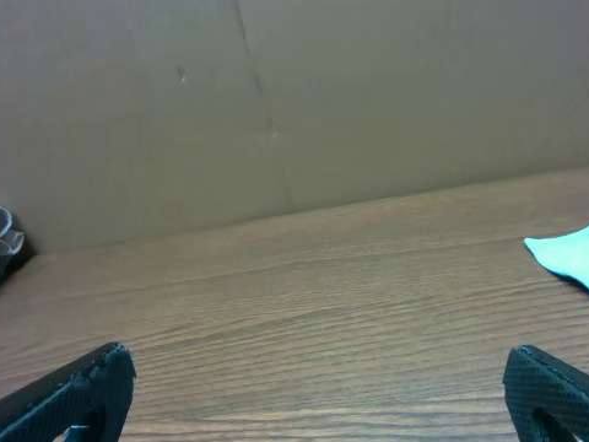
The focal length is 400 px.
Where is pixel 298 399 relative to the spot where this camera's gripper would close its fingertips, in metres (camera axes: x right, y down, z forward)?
(-0.002, 0.108, 0.223)

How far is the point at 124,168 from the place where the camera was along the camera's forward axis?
2.109 ft

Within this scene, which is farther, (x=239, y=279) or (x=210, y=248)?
(x=210, y=248)

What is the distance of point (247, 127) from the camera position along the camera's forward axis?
1.949 feet

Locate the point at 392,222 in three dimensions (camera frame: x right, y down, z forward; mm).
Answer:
(136, 2, 547)

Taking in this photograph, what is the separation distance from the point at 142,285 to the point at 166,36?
1.111 ft

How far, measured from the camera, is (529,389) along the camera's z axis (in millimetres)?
82

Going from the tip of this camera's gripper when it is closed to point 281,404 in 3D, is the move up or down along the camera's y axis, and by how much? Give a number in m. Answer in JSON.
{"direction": "down", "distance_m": 0.112}

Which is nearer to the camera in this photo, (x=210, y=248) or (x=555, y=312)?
(x=555, y=312)

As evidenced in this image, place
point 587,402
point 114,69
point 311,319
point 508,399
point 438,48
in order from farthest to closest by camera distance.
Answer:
point 114,69, point 438,48, point 311,319, point 508,399, point 587,402

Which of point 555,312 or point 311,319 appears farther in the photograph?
point 311,319

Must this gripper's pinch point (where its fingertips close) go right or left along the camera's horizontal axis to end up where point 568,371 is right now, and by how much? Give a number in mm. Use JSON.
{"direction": "right", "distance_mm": 47}

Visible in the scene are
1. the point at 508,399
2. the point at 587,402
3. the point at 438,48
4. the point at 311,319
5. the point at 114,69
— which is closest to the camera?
the point at 587,402

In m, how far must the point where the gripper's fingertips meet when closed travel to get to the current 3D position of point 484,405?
0.239

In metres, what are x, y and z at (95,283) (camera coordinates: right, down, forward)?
(-0.289, 0.090, 0.595)

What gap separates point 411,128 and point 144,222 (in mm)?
463

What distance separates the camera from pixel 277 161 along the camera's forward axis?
616mm

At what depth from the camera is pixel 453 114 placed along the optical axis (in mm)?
559

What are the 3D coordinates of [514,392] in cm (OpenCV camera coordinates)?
(5.1, 4.0, 8.9)

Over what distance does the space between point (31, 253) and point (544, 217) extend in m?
0.837

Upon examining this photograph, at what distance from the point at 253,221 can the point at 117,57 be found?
307 mm

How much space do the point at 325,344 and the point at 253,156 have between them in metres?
0.340

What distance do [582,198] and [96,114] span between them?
0.683 meters

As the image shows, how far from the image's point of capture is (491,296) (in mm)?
367

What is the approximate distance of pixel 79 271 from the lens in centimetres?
64.4

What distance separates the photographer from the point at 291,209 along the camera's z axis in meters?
0.653

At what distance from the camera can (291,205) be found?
0.650 metres
